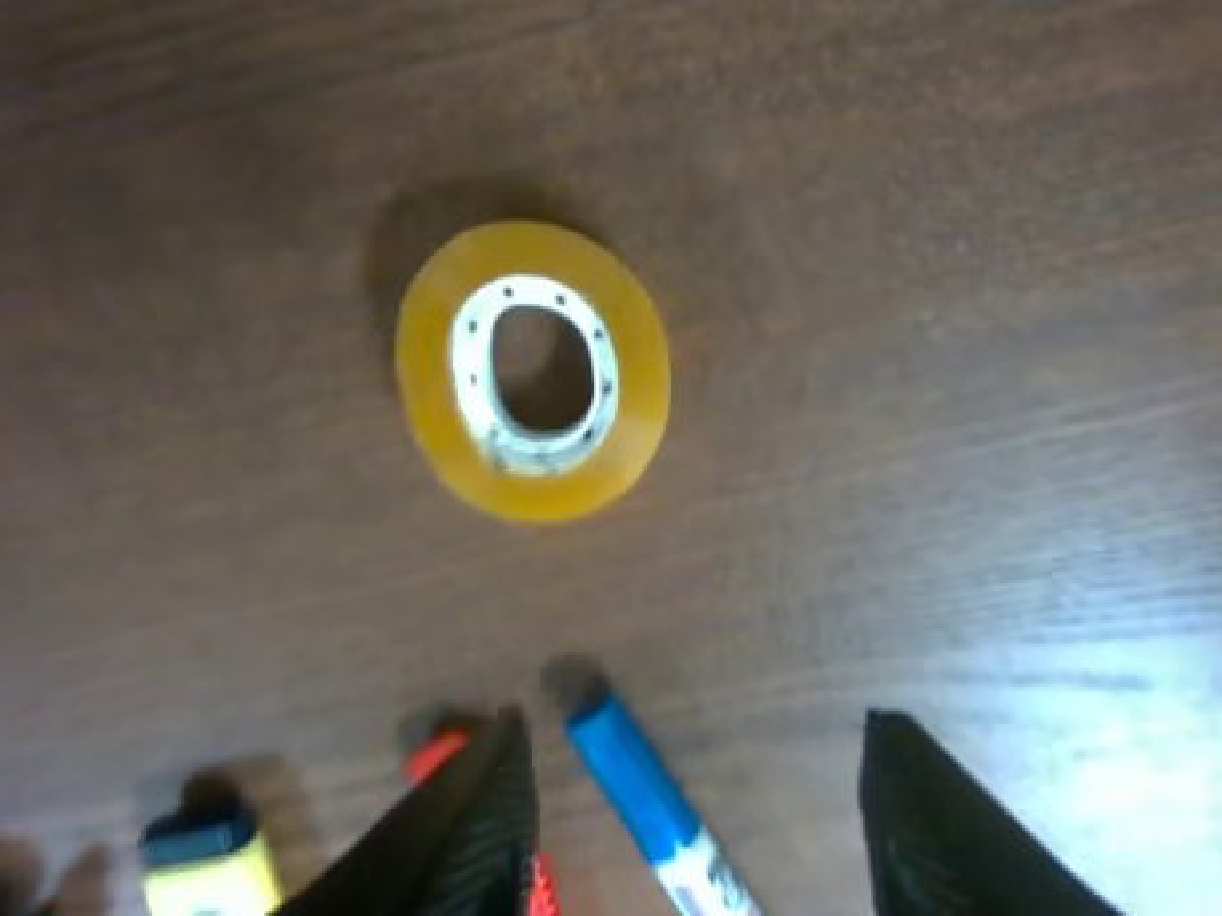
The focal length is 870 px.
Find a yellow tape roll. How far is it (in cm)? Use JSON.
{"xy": [536, 475], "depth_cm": 16.8}
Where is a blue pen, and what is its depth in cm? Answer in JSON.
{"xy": [672, 837], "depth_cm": 19.1}
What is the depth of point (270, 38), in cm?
16.9
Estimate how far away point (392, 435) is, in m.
0.185
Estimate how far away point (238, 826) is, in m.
0.196
